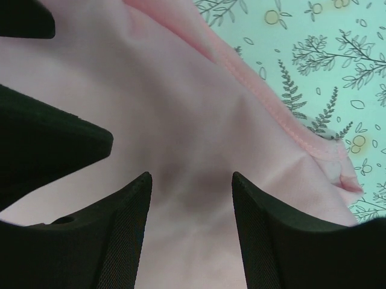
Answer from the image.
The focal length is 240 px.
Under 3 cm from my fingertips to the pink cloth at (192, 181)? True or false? True
